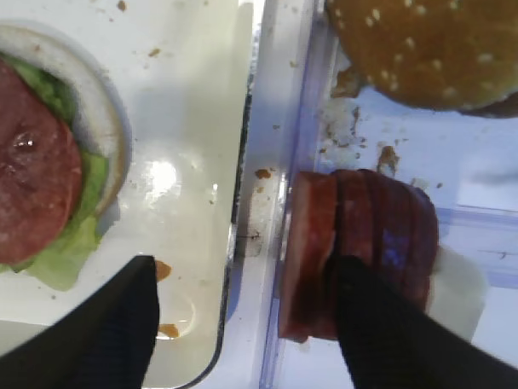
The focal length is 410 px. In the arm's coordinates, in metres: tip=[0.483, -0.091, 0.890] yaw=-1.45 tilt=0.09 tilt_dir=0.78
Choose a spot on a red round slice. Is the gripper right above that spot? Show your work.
Red round slice: at (26, 156)
Where the gripper would land: (255, 196)
Error right in the image ≈ -0.086 m
Error up in the image ≈ 0.025 m
Image right, in the arm's axes = (cos(yaw), sin(yaw)) = (cos(-1.45), sin(-1.45)) = (0.121, -0.993)
Image up, in the arm's axes = (-sin(yaw), cos(yaw)) = (0.993, 0.121)
Move = error right * image right + error up * image up = -0.086 * (0.121, -0.993) + 0.025 * (0.993, 0.121) = (0.014, 0.088) m
Target = tip + move = (0.483, -0.091) + (0.014, 0.088) = (0.497, -0.003) m
Length of the move = sqrt(0.014^2 + 0.088^2) = 0.089 m
Lined up (within 0.02 m)? 0.089 >= 0.02, so no
